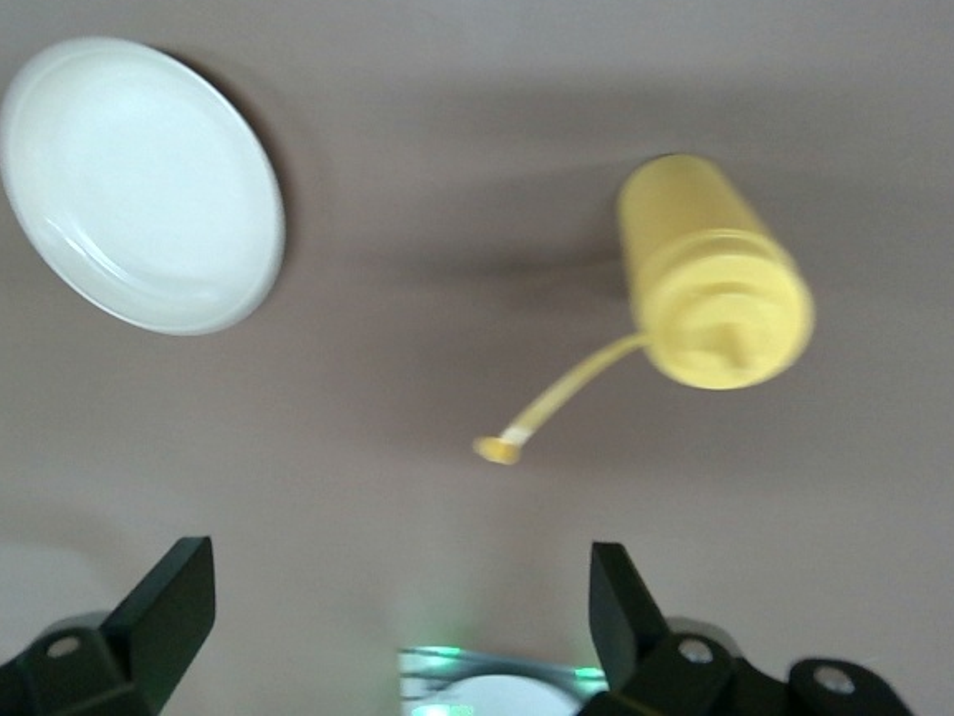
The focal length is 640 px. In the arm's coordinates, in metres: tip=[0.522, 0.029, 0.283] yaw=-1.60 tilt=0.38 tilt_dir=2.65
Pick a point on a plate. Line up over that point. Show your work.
Plate: at (143, 190)
Going straight down, the gripper lands at: (505, 221)
Offset right in the image ≈ -0.257 m
Offset up in the image ≈ 0.014 m
Image right, in the arm's axes = (cos(yaw), sin(yaw)) = (cos(-1.60), sin(-1.60)) = (-0.029, -1.000)
Image up, in the arm's axes = (-sin(yaw), cos(yaw)) = (1.000, -0.029)
Move = offset right × image right + offset up × image up = -0.257 × (-0.029, -1.000) + 0.014 × (1.000, -0.029) = (0.021, 0.257) m
New position = tip + move = (0.522, 0.029) + (0.021, 0.257) = (0.543, 0.286) m
Length of the move = √(0.021² + 0.257²) = 0.258 m
Lined up to begin with (within 0.02 m)? 0.258 ≥ 0.02, so no
